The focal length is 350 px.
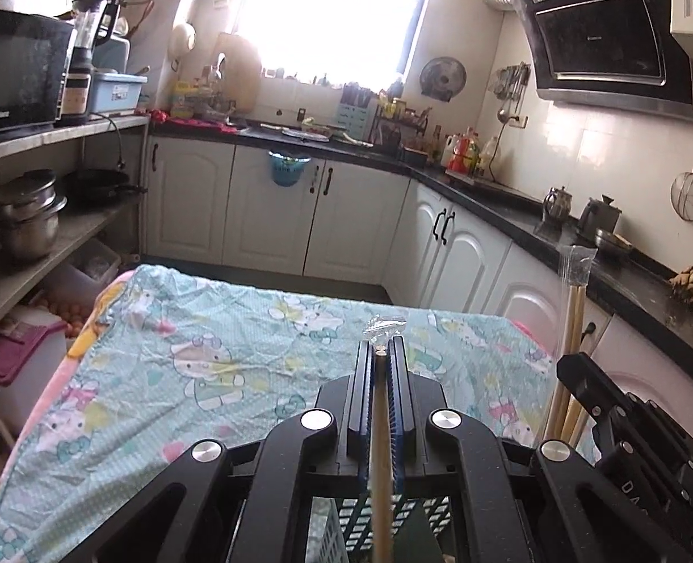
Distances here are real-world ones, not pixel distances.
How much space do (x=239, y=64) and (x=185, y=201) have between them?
87.0 centimetres

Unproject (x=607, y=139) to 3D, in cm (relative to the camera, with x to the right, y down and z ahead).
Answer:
(102.7, -56.3, 102.3)

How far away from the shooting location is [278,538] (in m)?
0.048

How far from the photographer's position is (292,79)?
1.769 m

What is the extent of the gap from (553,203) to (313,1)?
179.8cm

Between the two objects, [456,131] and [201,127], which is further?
[456,131]

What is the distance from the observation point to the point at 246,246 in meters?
1.599

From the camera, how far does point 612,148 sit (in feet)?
3.278

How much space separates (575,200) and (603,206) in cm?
29.3

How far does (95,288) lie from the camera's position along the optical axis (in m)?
0.965

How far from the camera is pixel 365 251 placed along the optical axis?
1.716 meters

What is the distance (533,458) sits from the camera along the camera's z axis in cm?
6.3

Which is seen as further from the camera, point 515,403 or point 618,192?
point 618,192

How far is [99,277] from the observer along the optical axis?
99.9cm

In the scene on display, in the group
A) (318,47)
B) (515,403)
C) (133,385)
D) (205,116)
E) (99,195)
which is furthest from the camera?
(318,47)

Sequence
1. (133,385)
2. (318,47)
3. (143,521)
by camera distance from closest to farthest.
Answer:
(143,521) → (133,385) → (318,47)

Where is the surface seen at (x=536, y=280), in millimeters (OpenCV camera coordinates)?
(456, 0, 757)

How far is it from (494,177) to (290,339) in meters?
1.674

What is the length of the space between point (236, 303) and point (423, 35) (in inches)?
80.00

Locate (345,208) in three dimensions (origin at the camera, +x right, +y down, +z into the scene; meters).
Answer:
(-0.005, -0.336, 1.594)

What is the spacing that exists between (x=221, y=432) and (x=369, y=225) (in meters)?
1.419

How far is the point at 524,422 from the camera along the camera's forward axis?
0.409 metres

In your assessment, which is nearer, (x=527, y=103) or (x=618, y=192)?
(x=618, y=192)
